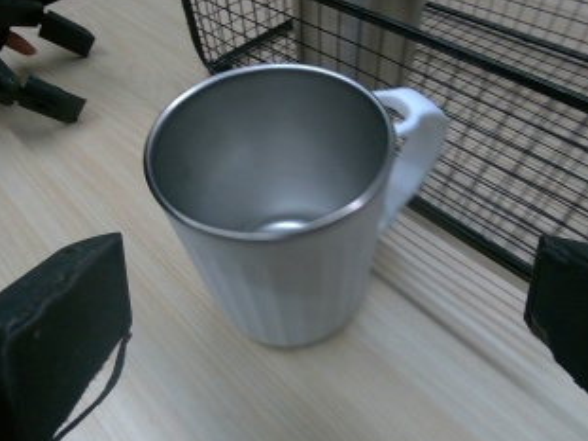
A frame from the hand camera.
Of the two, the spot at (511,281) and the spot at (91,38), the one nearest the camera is the spot at (511,281).
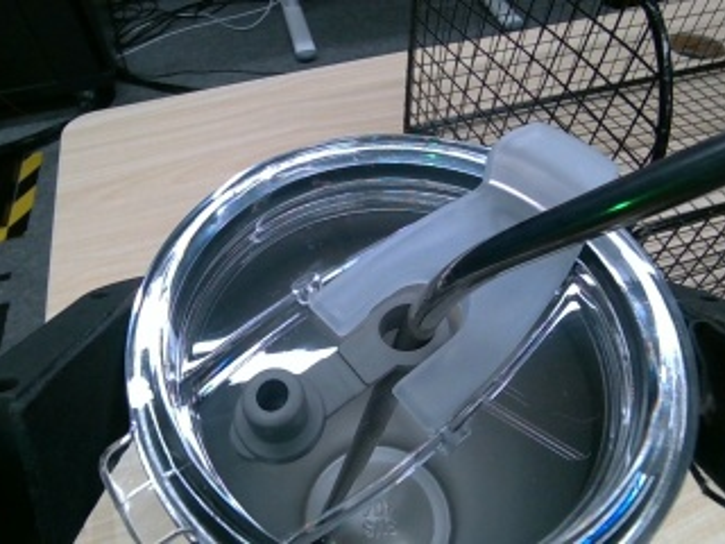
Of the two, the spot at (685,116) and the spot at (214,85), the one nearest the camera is the spot at (685,116).
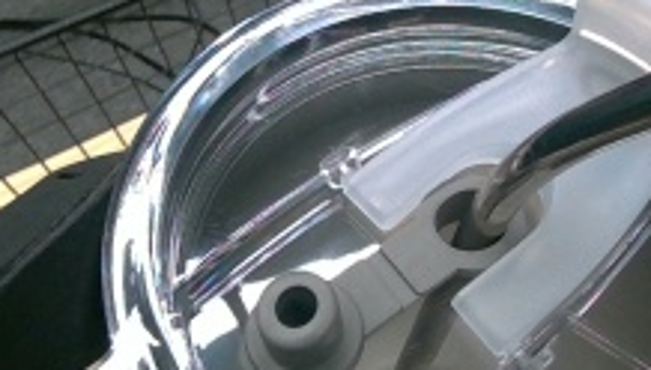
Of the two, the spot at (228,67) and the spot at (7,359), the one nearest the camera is the spot at (7,359).
